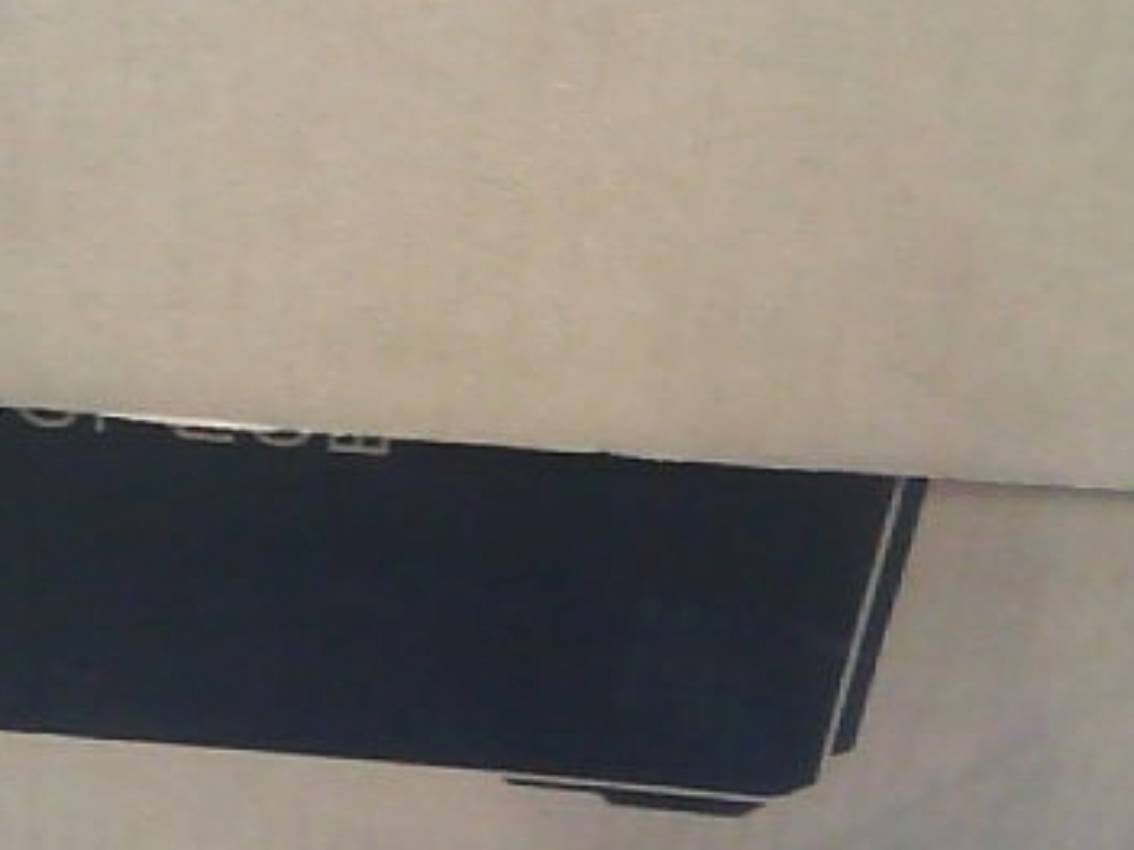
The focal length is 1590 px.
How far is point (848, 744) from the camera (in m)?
0.28
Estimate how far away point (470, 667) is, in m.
0.27
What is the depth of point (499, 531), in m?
0.26
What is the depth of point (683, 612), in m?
0.26
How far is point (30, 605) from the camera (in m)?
0.27
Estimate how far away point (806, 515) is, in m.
0.25
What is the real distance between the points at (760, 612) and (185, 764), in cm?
10.6
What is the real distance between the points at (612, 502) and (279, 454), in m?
0.05
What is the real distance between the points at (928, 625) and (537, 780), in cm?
7.4
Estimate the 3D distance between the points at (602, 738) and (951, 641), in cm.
6.1
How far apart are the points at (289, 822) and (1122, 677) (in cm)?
14.8
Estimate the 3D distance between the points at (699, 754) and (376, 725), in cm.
5.7
